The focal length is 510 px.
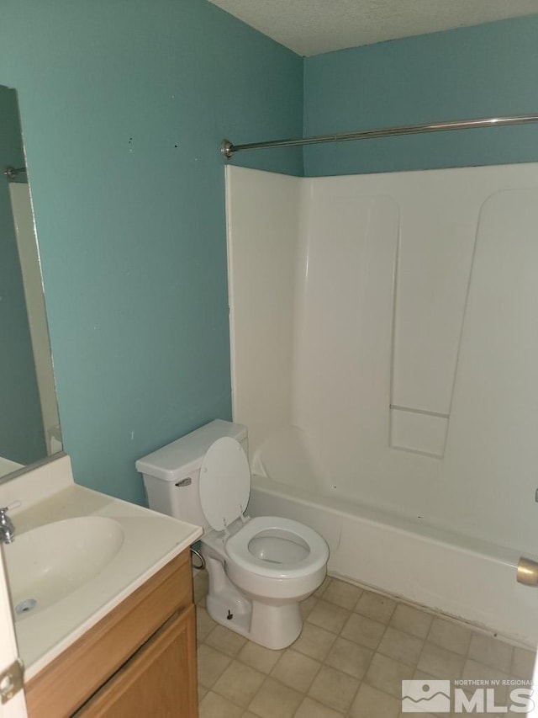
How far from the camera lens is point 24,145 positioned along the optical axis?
1.39 meters

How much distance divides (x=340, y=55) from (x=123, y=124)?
4.92 feet

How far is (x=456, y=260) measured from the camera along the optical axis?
96.5 inches

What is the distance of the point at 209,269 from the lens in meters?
2.18

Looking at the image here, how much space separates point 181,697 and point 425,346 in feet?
6.15

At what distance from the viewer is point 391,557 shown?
2139mm

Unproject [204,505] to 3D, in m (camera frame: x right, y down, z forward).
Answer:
(-0.25, 0.57, 1.98)

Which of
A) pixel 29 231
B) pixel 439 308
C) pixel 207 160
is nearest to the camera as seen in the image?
pixel 29 231

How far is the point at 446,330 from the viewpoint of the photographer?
253cm

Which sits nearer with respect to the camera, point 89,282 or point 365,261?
point 89,282

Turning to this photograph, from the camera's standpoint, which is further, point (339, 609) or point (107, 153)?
point (339, 609)

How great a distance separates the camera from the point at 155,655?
129 centimetres

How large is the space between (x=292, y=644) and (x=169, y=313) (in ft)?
4.60

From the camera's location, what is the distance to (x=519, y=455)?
2.44 metres

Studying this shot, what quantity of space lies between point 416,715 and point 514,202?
2091 mm

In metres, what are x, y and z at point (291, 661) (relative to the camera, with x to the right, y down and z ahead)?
(0.09, 1.16, 1.94)

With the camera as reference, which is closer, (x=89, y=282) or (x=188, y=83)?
(x=89, y=282)

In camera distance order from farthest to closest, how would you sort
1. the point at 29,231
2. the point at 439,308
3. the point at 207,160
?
the point at 439,308 → the point at 207,160 → the point at 29,231

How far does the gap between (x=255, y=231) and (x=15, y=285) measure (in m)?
1.23

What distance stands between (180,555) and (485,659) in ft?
4.51

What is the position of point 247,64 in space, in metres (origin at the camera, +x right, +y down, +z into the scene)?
(-0.10, -1.32, 2.26)

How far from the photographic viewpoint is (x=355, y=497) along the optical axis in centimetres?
281

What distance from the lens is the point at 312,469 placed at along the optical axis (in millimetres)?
2854
